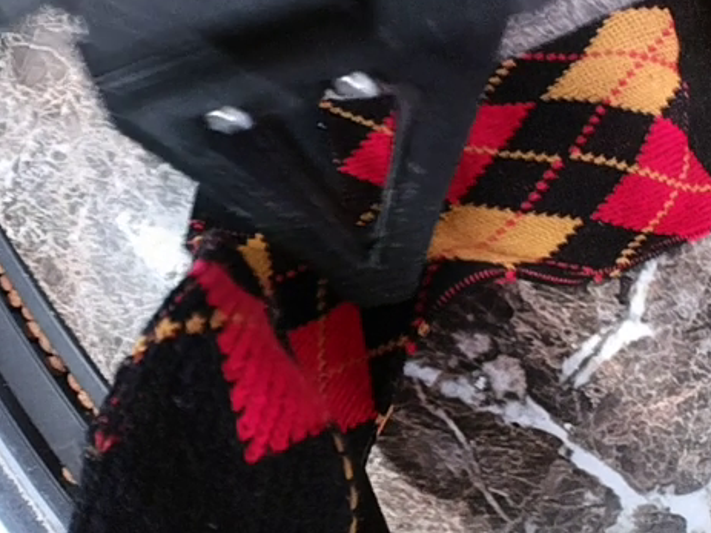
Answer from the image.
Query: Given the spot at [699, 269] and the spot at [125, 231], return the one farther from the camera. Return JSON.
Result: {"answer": "spot at [125, 231]"}
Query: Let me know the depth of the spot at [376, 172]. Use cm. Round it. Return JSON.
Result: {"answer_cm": 15}
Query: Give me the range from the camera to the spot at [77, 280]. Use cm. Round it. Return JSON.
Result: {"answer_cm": 17}
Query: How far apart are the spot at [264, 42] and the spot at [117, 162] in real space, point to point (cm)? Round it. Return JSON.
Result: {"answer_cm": 13}
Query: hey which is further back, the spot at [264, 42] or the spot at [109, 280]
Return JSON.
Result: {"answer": "spot at [109, 280]"}
